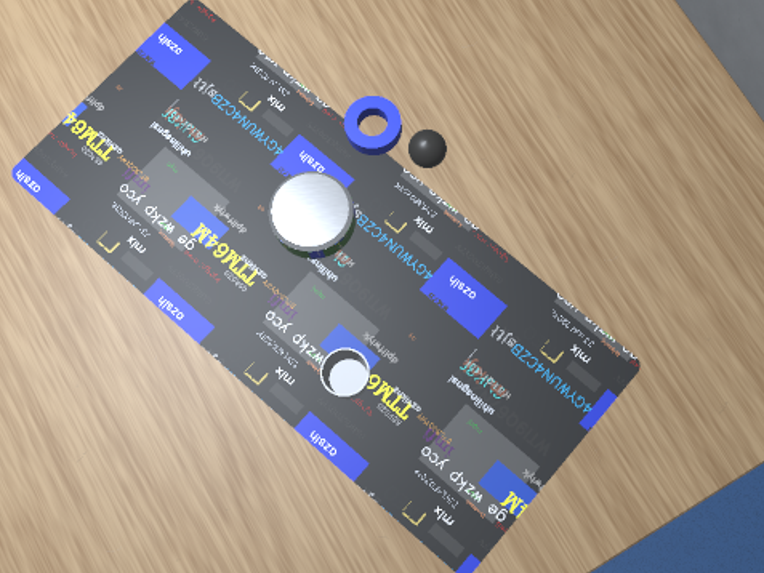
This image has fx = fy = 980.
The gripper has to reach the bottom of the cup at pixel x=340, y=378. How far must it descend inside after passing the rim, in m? 0.034m
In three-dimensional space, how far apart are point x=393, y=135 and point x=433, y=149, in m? 0.051m
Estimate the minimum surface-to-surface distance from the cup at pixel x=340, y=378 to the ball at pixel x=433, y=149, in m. 0.206m
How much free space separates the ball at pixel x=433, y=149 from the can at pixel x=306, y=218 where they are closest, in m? 0.074m
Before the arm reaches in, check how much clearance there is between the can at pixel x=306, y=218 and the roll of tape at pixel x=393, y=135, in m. 0.046m
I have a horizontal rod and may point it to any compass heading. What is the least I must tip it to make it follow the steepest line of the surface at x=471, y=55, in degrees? 0 degrees
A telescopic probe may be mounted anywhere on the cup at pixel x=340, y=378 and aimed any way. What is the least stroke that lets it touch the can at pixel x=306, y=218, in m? 0.104m
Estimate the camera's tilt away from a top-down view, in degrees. 16 degrees
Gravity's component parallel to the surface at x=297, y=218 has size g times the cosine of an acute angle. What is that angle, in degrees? 90 degrees
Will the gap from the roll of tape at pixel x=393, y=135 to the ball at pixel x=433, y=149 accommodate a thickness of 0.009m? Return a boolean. true
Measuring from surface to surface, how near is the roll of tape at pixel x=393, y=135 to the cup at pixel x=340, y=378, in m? 0.215m
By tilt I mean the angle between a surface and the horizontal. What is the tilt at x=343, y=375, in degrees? 0 degrees
